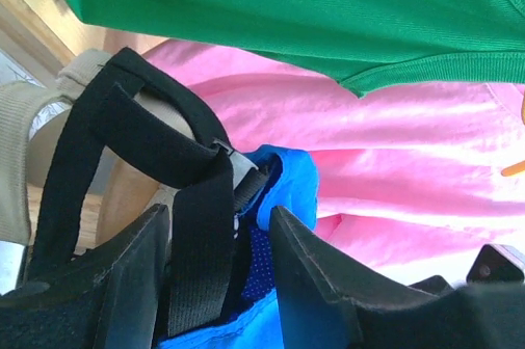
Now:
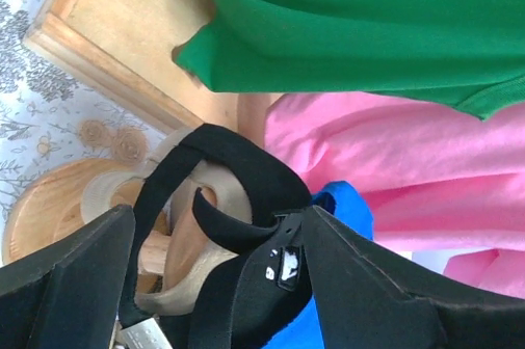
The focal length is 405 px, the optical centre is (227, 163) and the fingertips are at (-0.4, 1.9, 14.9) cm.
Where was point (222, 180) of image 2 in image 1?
[169, 117]
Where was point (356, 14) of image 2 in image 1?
out of view
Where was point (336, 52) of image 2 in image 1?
[243, 4]
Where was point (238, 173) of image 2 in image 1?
[185, 112]
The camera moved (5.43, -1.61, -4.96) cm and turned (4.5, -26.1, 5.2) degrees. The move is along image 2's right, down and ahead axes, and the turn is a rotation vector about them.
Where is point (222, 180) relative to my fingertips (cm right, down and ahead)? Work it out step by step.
Same point in image 1: (169, 117)
Lens distortion: small
With the camera's turn undone = (169, 117) rotated by (-4.5, 26.1, -5.2) degrees = (355, 145)
Parallax in x = 355 - 222 = 133 px
Pixels from centre = 355 - 227 = 128 px
Depth = (focal length * move right - pixels from centre * move ahead) / parallax = (405 * 5.43 - 128 * (-4.96)) / 133 = (2199.15 - (-634.88)) / 133 = 2834.03 / 133 = 21.3 cm
Right of the camera = (x - centre x) * depth / focal length = (222 - 227) * 21.3 / 405 = -0.3 cm
Down from the camera = (y - centre y) * depth / focal length = (180 - 163) * 21.3 / 405 = 0.9 cm
Offset = (right, down, depth) - fingertips = (-0.3, 0.9, 21.3) - (-0.4, 1.9, 14.9) = (0.1, -1.0, 6.4) cm
Between the fingers? no
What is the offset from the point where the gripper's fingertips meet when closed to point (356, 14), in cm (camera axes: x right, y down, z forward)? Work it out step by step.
Same point in image 1: out of view, so can't triangulate
Depth by eye ≈ 33.8 cm
Right of the camera ≈ 10.8 cm
Down from the camera ≈ -12.6 cm
Offset = (right, down, depth) - fingertips = (10.8, -12.6, 33.8) - (-0.4, 1.9, 14.9) = (11.2, -14.5, 18.9) cm
Between the fingers? no
